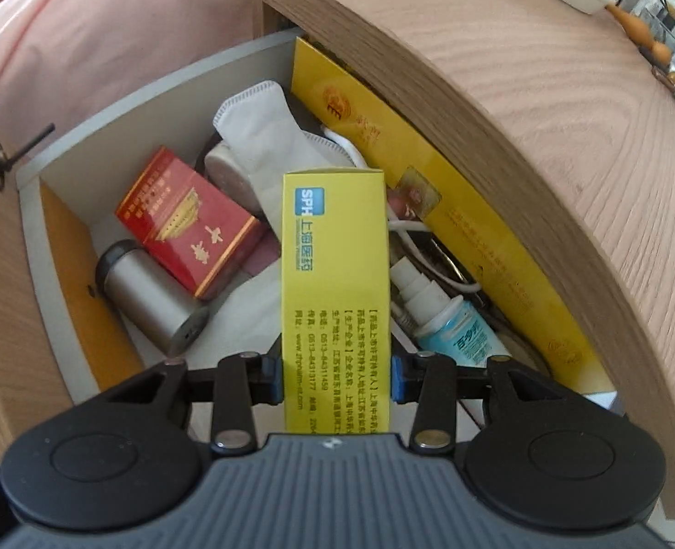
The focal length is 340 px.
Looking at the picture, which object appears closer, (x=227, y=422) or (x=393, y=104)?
(x=227, y=422)

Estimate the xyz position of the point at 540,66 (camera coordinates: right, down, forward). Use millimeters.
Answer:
(80, -80, 97)

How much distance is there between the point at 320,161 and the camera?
0.179 meters

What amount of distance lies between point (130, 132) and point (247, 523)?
0.204 meters

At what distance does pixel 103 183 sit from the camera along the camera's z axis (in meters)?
0.175

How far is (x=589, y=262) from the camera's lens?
0.246 ft

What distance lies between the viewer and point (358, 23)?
0.093 metres

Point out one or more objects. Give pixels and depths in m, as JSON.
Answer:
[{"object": "open drawer", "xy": [65, 167], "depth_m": 0.144}, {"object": "silver cylinder", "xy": [149, 297], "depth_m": 0.165}, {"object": "spray bottle", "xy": [442, 309], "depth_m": 0.175}, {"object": "white mask", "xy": [263, 125], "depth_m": 0.164}, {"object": "red cigarette pack", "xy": [190, 231], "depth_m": 0.180}, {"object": "long yellow box", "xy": [465, 231], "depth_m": 0.168}]

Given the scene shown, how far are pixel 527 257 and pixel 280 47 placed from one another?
0.192m

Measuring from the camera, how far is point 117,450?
0.156 ft

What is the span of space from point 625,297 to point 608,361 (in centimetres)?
2.8

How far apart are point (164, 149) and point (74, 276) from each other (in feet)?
0.317

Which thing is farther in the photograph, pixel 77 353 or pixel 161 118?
pixel 161 118

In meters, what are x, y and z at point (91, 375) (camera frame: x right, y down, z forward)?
(-0.101, 0.043, 0.109)

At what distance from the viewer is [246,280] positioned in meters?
0.200

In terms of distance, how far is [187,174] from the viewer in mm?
182

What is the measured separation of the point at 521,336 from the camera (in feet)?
0.583

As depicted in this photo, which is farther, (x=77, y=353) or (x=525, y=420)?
(x=77, y=353)
